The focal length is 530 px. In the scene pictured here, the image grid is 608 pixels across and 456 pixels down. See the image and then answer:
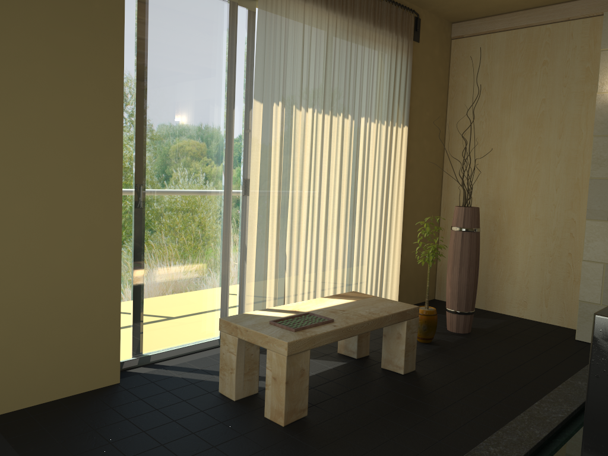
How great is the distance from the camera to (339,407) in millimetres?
2662

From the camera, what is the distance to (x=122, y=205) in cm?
277

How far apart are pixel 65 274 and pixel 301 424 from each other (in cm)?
136

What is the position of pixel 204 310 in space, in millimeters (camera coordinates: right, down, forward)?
(-647, 587, 3425)

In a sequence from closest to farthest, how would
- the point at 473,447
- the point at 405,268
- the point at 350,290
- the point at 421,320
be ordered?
the point at 473,447 < the point at 421,320 < the point at 350,290 < the point at 405,268

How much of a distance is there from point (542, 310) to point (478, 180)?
4.16ft

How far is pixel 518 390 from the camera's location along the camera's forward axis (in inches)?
117

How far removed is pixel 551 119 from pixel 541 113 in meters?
0.09

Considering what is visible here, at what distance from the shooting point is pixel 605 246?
3.84 meters

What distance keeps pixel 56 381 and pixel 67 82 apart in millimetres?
1462

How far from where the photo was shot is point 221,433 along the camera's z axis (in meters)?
2.35

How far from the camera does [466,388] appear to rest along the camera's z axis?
2978 millimetres

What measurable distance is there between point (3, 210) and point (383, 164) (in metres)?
2.85

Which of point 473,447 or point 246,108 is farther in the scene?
point 246,108

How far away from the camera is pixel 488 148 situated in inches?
188

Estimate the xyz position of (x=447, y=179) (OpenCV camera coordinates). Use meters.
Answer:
(1.38, -0.39, 5.07)

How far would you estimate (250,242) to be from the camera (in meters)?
3.38

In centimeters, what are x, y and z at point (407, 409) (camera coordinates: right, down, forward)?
(52, 96, 268)

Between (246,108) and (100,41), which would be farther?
(246,108)

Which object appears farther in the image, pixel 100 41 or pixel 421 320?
pixel 421 320

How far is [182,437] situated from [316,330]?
78 cm

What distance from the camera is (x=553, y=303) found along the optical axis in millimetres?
4425

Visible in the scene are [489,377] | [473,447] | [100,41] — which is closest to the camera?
[473,447]
